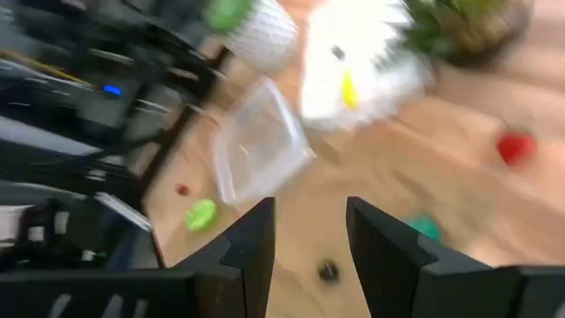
Euclidean distance the spot at (x=85, y=188) to the spot at (x=516, y=131) (centimetres) = 85.4
the spot at (x=546, y=37) to the spot at (x=521, y=257) straight line (centimetres) = 23.9
estimated depth of the spot at (x=521, y=257) (centimetres) = 26.2
the spot at (x=388, y=29) / the spot at (x=223, y=185) distance (centimetres) = 35.1
the spot at (x=146, y=157) z distance from camera (centimetres) = 81.8
farther from camera (the spot at (x=516, y=131) vs the spot at (x=388, y=29)) = spot at (x=388, y=29)
lens-to-spot at (x=85, y=188) distance (centimetres) = 70.5
